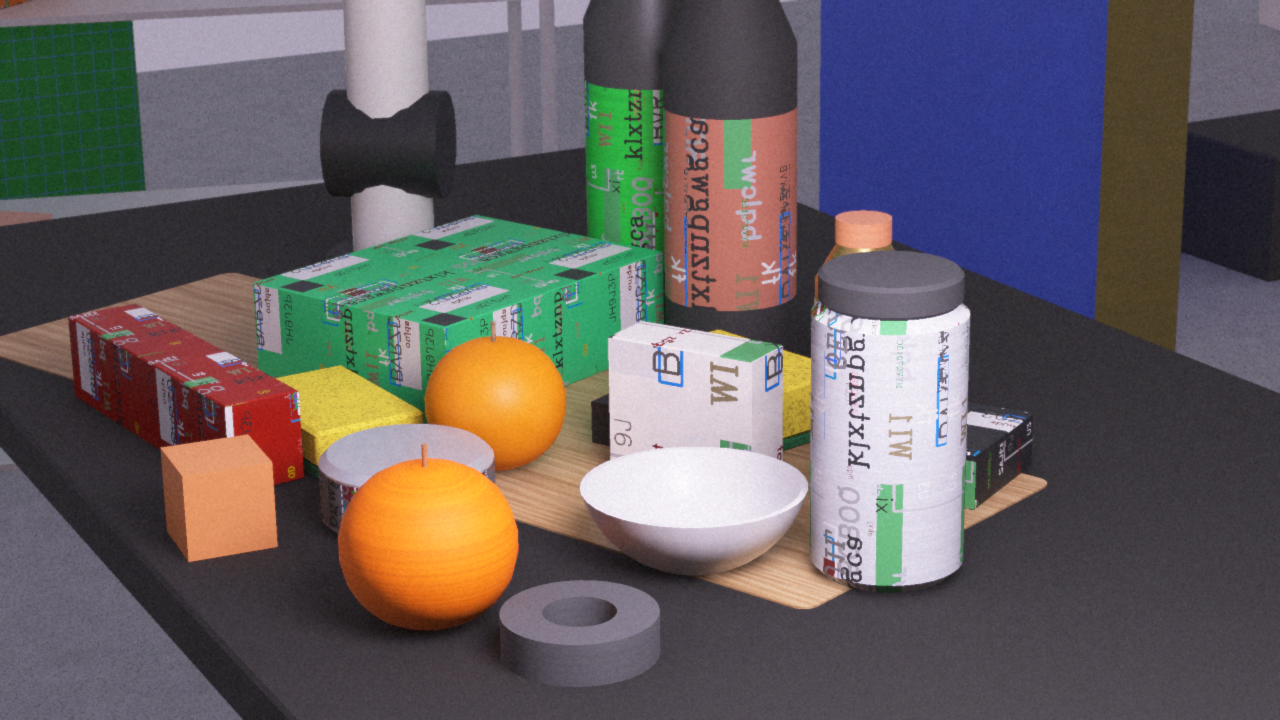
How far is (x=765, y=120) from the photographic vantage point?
137.5 centimetres

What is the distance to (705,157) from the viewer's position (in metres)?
1.38

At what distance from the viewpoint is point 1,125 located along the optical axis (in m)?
3.58

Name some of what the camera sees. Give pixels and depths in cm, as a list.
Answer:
- cube (219, 497): 116.4 cm

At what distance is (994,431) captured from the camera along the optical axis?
4.047ft

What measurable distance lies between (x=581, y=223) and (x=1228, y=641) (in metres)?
0.78

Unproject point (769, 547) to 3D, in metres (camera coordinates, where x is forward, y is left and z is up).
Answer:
(1.136, -0.059, -0.086)

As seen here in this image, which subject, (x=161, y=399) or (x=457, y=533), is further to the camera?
(x=161, y=399)

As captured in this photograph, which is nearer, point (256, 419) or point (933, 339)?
point (933, 339)

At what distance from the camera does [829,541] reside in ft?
3.67

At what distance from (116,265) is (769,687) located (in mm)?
779

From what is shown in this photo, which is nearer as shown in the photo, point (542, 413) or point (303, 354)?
point (542, 413)

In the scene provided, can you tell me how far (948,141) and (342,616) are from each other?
3.06 meters

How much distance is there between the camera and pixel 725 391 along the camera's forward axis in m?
1.21

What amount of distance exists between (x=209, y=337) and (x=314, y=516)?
313mm

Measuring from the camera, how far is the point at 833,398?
1.09 metres

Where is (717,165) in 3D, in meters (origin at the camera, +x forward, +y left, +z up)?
(1.379, -0.043, 0.108)

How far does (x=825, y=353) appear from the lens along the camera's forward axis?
1094 mm
